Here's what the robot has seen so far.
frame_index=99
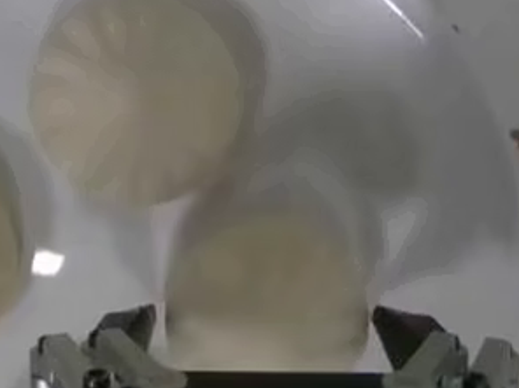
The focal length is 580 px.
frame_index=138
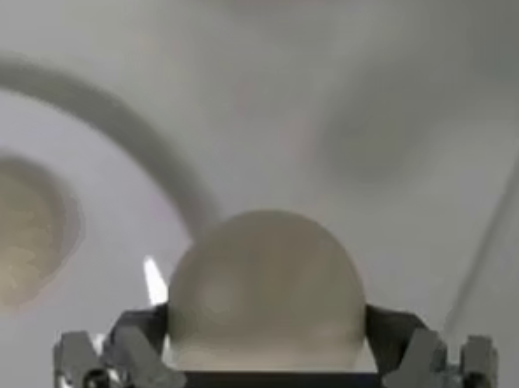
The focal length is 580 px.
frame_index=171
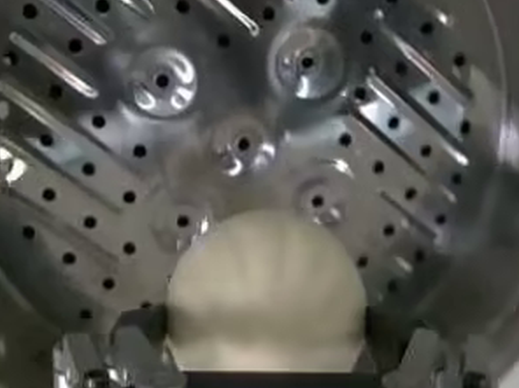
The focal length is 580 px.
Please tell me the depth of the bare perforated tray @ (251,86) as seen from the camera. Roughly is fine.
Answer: ~28 cm.
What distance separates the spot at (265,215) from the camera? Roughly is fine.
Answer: ~24 cm.
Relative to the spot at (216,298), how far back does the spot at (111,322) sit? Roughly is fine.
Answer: ~8 cm.
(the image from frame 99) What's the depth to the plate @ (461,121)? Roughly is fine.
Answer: ~24 cm.
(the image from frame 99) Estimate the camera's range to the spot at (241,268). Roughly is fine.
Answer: ~23 cm.
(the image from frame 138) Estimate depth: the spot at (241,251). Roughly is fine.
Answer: ~23 cm.
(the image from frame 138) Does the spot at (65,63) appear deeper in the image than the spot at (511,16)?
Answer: No.
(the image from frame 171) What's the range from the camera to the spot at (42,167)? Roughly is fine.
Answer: ~28 cm.
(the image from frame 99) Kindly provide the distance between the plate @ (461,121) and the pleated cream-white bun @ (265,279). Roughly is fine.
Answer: ~10 cm.
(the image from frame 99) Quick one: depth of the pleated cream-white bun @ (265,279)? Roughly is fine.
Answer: ~23 cm.
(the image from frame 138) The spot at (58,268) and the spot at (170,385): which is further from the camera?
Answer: The spot at (58,268).
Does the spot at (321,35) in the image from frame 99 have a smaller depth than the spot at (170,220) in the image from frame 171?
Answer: Yes.
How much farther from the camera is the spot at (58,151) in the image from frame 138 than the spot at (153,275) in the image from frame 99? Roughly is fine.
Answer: 14 cm.
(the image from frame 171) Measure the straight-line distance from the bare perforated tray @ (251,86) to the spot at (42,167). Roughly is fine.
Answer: ~11 cm.
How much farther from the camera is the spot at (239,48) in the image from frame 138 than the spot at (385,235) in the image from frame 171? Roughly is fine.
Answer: 10 cm.
